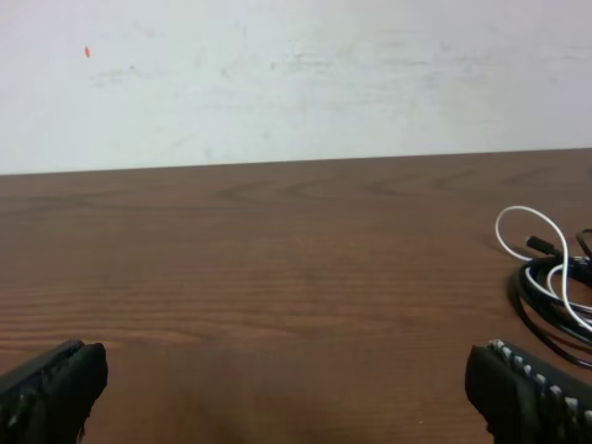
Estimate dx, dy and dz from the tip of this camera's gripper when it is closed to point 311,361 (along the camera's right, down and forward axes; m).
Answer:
(0.014, 0.070, 0.203)

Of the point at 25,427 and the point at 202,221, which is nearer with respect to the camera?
the point at 25,427

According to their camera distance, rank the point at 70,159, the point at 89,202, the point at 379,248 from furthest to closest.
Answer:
the point at 70,159
the point at 89,202
the point at 379,248

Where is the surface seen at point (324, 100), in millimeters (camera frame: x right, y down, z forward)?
(42, -175, 577)

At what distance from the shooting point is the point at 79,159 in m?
0.587

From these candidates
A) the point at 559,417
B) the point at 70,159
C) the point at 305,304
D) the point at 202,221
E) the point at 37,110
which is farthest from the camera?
the point at 70,159

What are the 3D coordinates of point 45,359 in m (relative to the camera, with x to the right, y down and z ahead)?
(-0.050, 0.028, 0.079)

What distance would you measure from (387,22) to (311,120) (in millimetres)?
163

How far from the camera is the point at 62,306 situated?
13.74 inches

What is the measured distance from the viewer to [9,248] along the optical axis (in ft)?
1.395

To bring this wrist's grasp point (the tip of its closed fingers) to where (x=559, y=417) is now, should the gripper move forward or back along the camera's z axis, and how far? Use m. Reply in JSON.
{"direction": "back", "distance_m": 0.025}

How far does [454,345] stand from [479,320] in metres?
0.041

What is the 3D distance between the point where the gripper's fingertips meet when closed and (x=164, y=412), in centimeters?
20.9

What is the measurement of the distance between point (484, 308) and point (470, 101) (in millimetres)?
372

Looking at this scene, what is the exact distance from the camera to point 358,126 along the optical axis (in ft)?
1.971

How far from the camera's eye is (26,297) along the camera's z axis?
359 millimetres

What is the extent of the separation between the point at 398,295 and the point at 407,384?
0.094m

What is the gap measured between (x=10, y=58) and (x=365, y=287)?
21.14 inches

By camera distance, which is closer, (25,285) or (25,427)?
(25,427)

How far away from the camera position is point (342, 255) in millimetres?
411

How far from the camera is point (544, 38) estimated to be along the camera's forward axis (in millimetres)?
565

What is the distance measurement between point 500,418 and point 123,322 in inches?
12.25

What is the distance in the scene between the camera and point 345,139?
2.001 ft

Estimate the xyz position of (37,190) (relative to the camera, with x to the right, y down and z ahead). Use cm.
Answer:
(-35.7, -4.3, 54.4)

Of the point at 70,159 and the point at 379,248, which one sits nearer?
the point at 379,248

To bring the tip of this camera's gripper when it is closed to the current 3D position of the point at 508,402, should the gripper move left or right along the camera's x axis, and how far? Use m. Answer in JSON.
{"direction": "right", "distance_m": 0.047}

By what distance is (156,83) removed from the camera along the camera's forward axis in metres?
0.546
